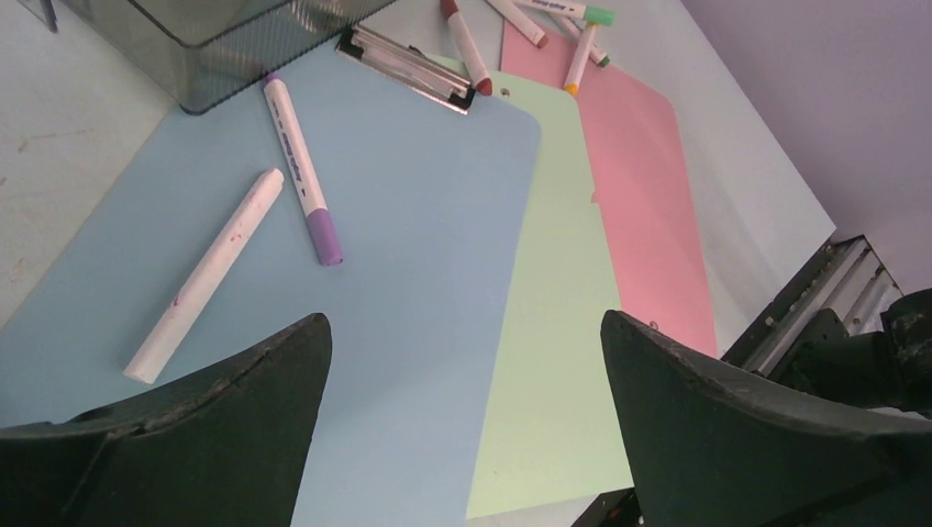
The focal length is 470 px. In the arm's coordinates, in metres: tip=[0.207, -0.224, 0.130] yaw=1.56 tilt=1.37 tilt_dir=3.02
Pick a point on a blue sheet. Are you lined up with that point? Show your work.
Blue sheet: pixel (425, 169)
Going straight down, the gripper lands at: (359, 390)
Offset right in the image ~ 0.028 m
Offset up in the image ~ 0.144 m
Image right, in the arm's axes = (cos(yaw), sin(yaw)) = (cos(1.56), sin(1.56)) = (0.011, 1.000)
Image up, in the arm's axes = (-sin(yaw), cos(yaw)) = (-1.000, 0.011)
Move = offset right * image right + offset up * image up = 0.028 * (0.011, 1.000) + 0.144 * (-1.000, 0.011) = (-0.144, 0.030) m
Goal = tip + move = (0.207, -0.224) + (-0.144, 0.030) = (0.063, -0.194) m
Distance to move = sqrt((-0.144)**2 + 0.030**2) = 0.147 m
Lined up (within 0.02 m)? 0.147 >= 0.02, so no
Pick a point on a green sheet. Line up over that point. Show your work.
Green sheet: pixel (552, 460)
Going straight down, the gripper lands at: (359, 390)
Offset right in the image ~ 0.118 m
Offset up in the image ~ -0.030 m
Image right, in the arm's axes = (cos(yaw), sin(yaw)) = (cos(1.56), sin(1.56)) = (0.011, 1.000)
Image up, in the arm's axes = (-sin(yaw), cos(yaw)) = (-1.000, 0.011)
Move = offset right * image right + offset up * image up = 0.118 * (0.011, 1.000) + (-0.030) * (-1.000, 0.011) = (0.031, 0.118) m
Goal = tip + move = (0.207, -0.224) + (0.031, 0.118) = (0.238, -0.106) m
Distance to move = sqrt(0.031**2 + 0.118**2) = 0.122 m
Lined up before the move (within 0.02 m)? 0.122 >= 0.02, so no
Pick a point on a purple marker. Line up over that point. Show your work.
Purple marker: pixel (324, 240)
Going straight down, the gripper lands at: (359, 390)
Offset right in the image ~ -0.029 m
Offset up in the image ~ 0.077 m
Image right, in the arm's axes = (cos(yaw), sin(yaw)) = (cos(1.56), sin(1.56)) = (0.011, 1.000)
Image up, in the arm's axes = (-sin(yaw), cos(yaw)) = (-1.000, 0.011)
Move = offset right * image right + offset up * image up = -0.029 * (0.011, 1.000) + 0.077 * (-1.000, 0.011) = (-0.077, -0.028) m
Goal = tip + move = (0.207, -0.224) + (-0.077, -0.028) = (0.130, -0.252) m
Distance to move = sqrt((-0.077)**2 + (-0.028)**2) = 0.082 m
Lined up before the move (within 0.02 m)? 0.082 >= 0.02, so no
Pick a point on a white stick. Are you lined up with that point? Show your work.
White stick: pixel (189, 302)
Going straight down, the gripper lands at: (359, 390)
Offset right in the image ~ -0.083 m
Offset up in the image ~ 0.030 m
Image right, in the arm's axes = (cos(yaw), sin(yaw)) = (cos(1.56), sin(1.56)) = (0.011, 1.000)
Image up, in the arm's axes = (-sin(yaw), cos(yaw)) = (-1.000, 0.011)
Move = offset right * image right + offset up * image up = -0.083 * (0.011, 1.000) + 0.030 * (-1.000, 0.011) = (-0.031, -0.083) m
Goal = tip + move = (0.207, -0.224) + (-0.031, -0.083) = (0.176, -0.307) m
Distance to move = sqrt((-0.031)**2 + (-0.083)**2) = 0.089 m
Lined up (within 0.02 m)? 0.089 >= 0.02, so no
